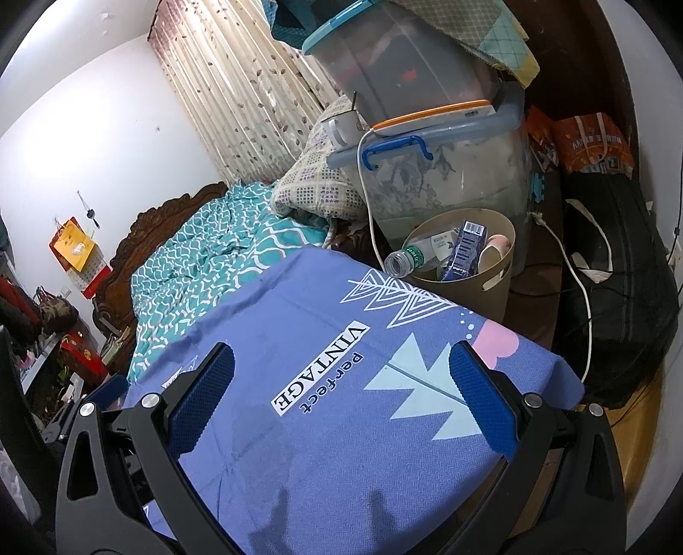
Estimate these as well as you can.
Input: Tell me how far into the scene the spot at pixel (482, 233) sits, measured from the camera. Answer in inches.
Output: 15.2 inches.
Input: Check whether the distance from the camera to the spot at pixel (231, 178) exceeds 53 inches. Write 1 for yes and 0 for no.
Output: 1
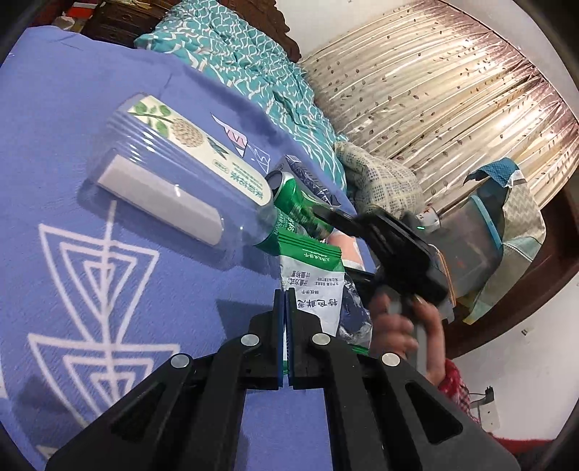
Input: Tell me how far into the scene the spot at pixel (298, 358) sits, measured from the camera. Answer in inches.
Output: 2.8 inches.
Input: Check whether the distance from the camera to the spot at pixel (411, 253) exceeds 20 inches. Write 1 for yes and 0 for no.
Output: 0
